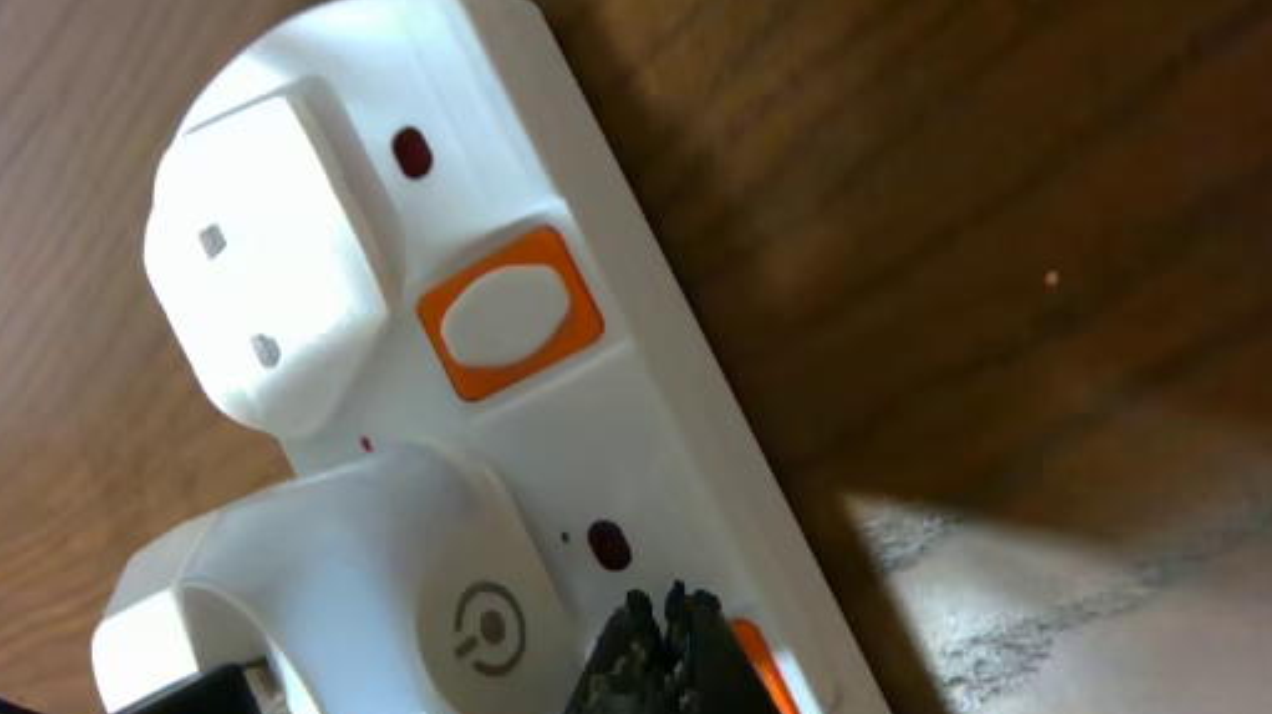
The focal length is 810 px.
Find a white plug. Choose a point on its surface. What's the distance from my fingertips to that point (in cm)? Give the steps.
Where the fingertips would meet: at (635, 675), depth ≈ 9.5 cm
White plug: at (260, 245), depth ≈ 11.4 cm
Ahead = object depth − fingertip depth = 11.4 − 9.5 = 1.9 cm
Right of the fingertips ≈ -5.3 cm
Down from the fingertips ≈ -5.4 cm
Straight-line distance = √(ahead² + right² + down²) = √(1.9² + (-5.3)² + (-5.4)²) = 7.8 cm
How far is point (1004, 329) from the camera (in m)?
0.10
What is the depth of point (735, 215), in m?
0.11
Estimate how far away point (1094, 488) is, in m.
0.10
